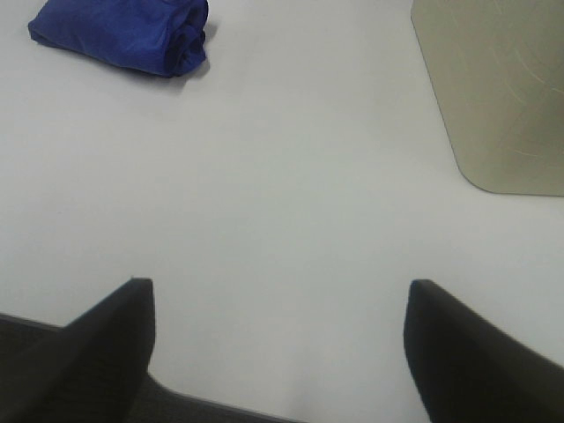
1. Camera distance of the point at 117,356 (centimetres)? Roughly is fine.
From where the picture was taken, the point at 117,356 is about 9 centimeters away.
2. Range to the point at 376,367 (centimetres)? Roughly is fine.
Seen from the camera, the point at 376,367 lies at a depth of 33 centimeters.
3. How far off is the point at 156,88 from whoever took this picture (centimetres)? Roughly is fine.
The image puts the point at 156,88 at a depth of 47 centimeters.
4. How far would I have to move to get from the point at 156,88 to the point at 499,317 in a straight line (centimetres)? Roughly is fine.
The estimated distance from the point at 499,317 to the point at 156,88 is 39 centimeters.
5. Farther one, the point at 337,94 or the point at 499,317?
When the point at 337,94 and the point at 499,317 are compared by camera distance, the farther is the point at 337,94.
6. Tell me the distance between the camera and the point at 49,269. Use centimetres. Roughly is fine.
Seen from the camera, the point at 49,269 lies at a depth of 35 centimeters.
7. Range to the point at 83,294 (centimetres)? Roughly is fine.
The point at 83,294 has a depth from the camera of 34 centimeters.
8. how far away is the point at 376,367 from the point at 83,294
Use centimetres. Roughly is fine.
The point at 83,294 and the point at 376,367 sit about 23 centimeters from each other.
